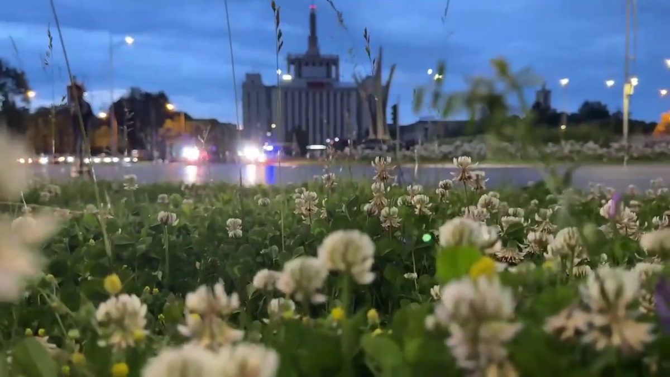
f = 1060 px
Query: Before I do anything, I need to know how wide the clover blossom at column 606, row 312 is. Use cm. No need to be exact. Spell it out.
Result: two centimetres
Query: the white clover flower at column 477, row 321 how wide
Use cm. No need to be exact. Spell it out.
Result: two centimetres
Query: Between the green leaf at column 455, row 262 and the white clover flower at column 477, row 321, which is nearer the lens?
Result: the white clover flower
